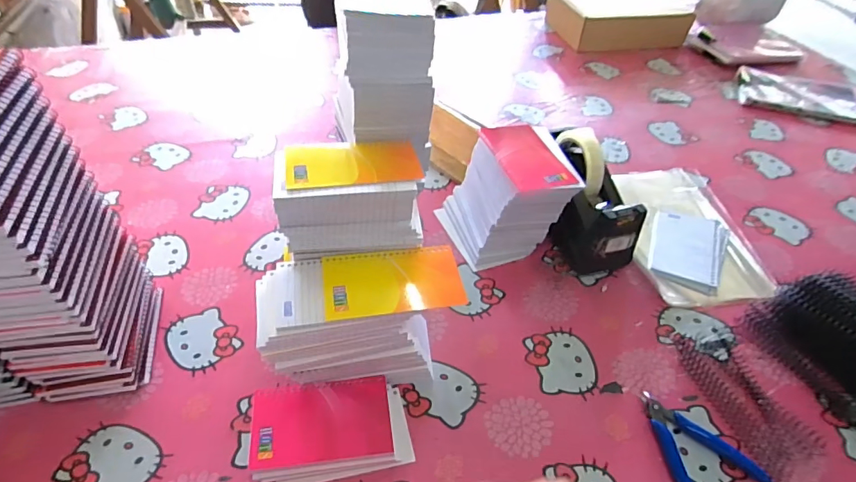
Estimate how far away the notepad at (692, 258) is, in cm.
61.1
